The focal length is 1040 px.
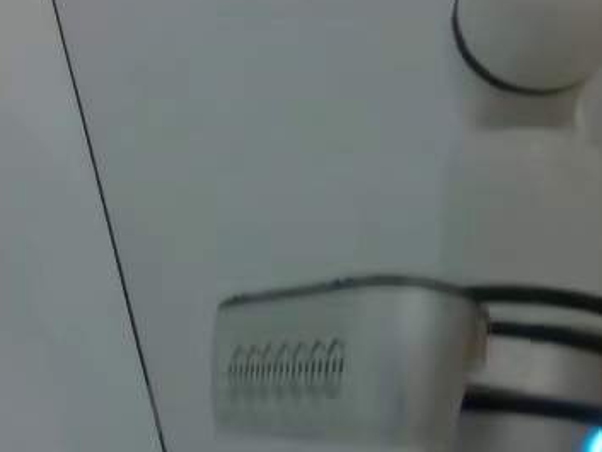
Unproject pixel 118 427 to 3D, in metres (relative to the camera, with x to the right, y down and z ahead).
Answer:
(-0.145, 0.160, 0.810)

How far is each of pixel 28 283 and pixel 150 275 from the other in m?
0.15

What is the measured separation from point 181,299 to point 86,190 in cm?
12.0

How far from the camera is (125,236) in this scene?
0.85 metres

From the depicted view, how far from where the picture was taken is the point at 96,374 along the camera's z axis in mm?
794

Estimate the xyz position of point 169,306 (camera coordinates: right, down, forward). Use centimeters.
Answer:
(-10.9, 6.7, 85.8)

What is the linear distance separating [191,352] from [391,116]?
25.3cm

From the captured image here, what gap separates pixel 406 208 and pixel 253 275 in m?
0.13

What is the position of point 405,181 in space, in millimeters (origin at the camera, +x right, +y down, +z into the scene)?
(78, -33, 800)

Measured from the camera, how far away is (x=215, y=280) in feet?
2.77

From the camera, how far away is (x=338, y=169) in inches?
31.86

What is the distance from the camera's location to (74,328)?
77.6 centimetres

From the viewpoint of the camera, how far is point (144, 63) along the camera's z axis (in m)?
0.83

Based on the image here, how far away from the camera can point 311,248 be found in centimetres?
82.4

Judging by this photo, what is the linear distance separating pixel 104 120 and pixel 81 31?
7.2cm

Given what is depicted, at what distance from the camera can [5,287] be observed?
2.306ft

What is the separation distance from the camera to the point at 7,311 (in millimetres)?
700

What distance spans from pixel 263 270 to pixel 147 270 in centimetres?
9.9
